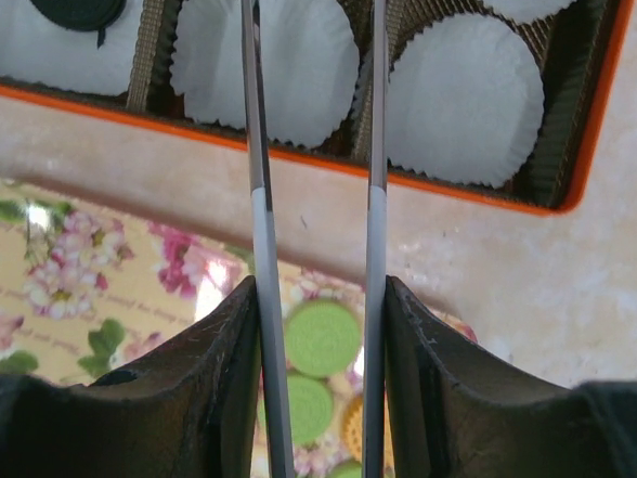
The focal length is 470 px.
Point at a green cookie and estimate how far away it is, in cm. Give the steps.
Position in the image: (323, 326)
Opposite edges: (323, 299), (323, 377)
Apparent size = 377 - 299 = 78 px
Real size ≈ 4.7 cm
Distance from the camera = focal length * real size / apparent size = 470 * 4.7 / 78 = 28.3 cm
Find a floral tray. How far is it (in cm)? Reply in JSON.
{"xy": [72, 282], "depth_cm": 25.7}
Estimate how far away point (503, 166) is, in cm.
26.5
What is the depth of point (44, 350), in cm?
26.0
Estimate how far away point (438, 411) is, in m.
0.064
